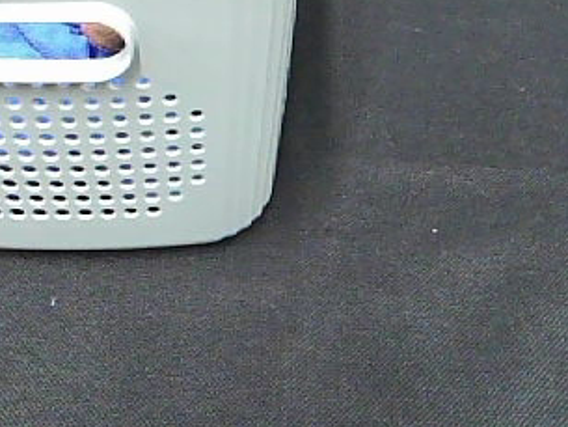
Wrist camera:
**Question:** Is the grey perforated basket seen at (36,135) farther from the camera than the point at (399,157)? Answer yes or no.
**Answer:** no

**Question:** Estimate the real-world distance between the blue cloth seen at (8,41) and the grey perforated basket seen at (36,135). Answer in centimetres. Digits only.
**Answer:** 4.2

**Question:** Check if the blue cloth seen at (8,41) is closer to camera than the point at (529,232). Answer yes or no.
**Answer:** yes

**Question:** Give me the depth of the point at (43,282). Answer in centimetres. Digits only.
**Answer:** 41.9

